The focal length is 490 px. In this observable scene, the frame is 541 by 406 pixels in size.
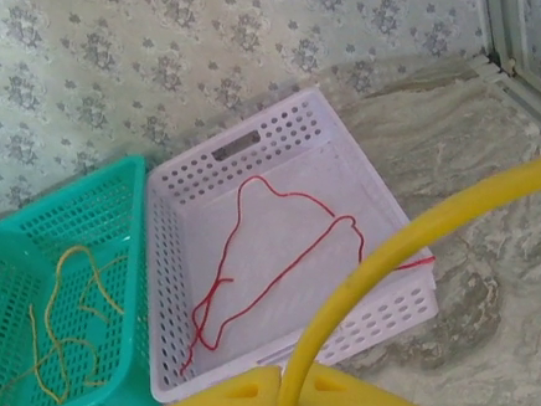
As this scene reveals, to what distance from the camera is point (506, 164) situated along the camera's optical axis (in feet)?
1.668

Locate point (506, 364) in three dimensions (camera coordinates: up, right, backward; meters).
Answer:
(-0.127, 0.186, -0.374)

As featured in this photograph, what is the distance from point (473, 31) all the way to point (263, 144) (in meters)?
0.331

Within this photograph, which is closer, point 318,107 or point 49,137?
point 318,107

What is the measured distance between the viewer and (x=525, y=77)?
2.080ft

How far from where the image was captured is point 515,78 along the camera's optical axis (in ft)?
2.072

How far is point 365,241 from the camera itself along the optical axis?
1.682ft

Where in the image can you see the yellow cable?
(441,212)

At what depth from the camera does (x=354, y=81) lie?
0.683 metres

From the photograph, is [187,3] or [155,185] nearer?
[187,3]

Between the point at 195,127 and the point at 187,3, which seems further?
the point at 195,127

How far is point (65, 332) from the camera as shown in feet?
2.034

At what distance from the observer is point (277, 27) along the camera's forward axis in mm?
620

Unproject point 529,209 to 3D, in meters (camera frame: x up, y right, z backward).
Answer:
(-0.006, 0.249, -0.460)

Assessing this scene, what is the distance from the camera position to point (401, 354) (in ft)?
1.365

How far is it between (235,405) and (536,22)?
66.8 cm

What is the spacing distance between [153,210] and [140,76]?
18.0 cm

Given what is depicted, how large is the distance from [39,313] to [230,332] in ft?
1.022
